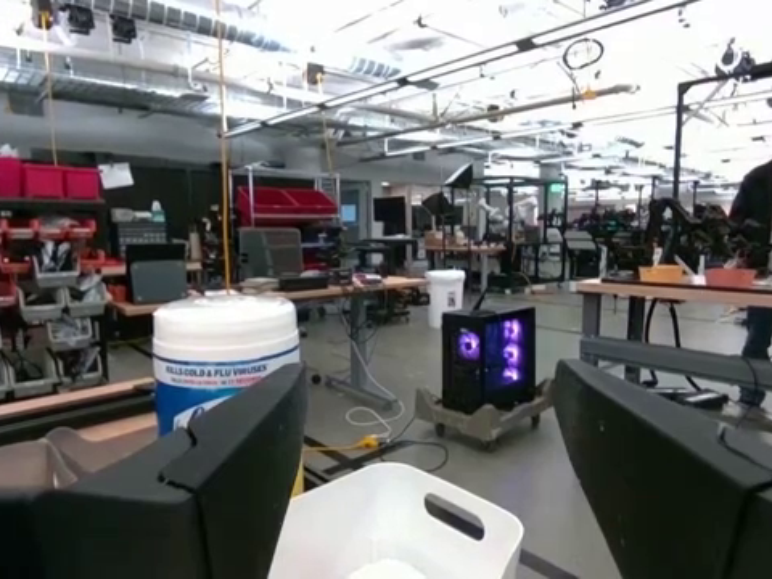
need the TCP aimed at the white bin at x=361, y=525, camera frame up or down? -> down
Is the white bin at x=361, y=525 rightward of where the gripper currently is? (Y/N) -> N
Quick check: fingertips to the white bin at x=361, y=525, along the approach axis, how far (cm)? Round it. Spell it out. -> twenty centimetres
